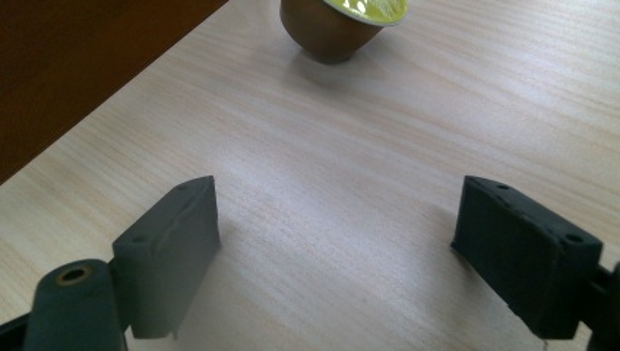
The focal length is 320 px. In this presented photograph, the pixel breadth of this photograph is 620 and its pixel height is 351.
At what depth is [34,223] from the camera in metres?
0.110

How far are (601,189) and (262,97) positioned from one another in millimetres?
133

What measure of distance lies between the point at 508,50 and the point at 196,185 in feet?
0.497

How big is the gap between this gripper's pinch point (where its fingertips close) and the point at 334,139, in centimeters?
2.4

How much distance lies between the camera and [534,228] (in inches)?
2.51

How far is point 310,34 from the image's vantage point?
0.124m

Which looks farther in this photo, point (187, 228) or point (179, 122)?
point (179, 122)

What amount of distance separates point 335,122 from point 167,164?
0.222 ft

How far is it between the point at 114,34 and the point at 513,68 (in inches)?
6.86

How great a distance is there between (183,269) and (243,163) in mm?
58

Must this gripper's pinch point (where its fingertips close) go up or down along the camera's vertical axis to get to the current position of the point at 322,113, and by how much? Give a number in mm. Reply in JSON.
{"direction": "up", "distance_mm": 32}

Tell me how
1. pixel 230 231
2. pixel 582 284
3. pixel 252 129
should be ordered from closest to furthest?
pixel 582 284, pixel 230 231, pixel 252 129

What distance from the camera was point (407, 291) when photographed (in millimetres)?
98

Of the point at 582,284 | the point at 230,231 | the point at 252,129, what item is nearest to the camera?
the point at 582,284

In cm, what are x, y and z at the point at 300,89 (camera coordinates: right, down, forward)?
(-0.4, -3.7, 13.8)

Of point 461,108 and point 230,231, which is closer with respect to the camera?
point 230,231

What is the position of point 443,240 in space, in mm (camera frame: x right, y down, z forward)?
(45, 22, 106)

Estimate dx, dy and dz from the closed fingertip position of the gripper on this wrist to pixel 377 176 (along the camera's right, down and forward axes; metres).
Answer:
(0.017, -0.006, 0.005)

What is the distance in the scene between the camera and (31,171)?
120mm

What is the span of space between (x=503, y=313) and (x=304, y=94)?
106 millimetres

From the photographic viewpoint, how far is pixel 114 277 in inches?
2.24

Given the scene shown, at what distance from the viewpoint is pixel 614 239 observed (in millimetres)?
105

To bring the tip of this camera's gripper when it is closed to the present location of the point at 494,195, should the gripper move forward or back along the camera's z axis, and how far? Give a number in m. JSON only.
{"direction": "back", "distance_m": 0.036}

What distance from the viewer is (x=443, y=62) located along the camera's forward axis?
14.5cm

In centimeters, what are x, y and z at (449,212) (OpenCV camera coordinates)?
(4.9, 1.3, 11.1)

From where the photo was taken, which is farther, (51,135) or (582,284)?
(51,135)

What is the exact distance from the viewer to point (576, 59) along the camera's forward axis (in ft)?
0.473
